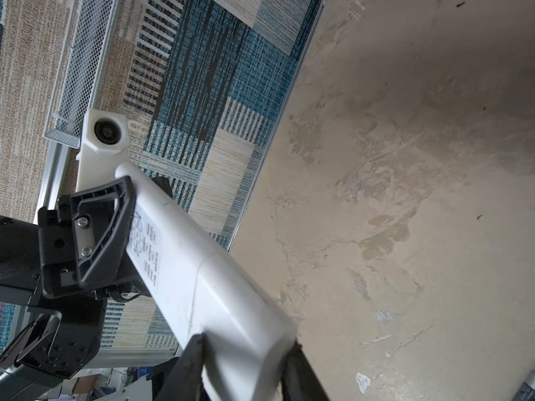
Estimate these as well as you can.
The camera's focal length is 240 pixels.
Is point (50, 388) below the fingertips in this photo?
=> Yes.
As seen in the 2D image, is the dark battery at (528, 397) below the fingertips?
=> Yes.
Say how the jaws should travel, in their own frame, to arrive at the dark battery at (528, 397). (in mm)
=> The fingertips need to go 188 mm right, 85 mm down and 25 mm forward.
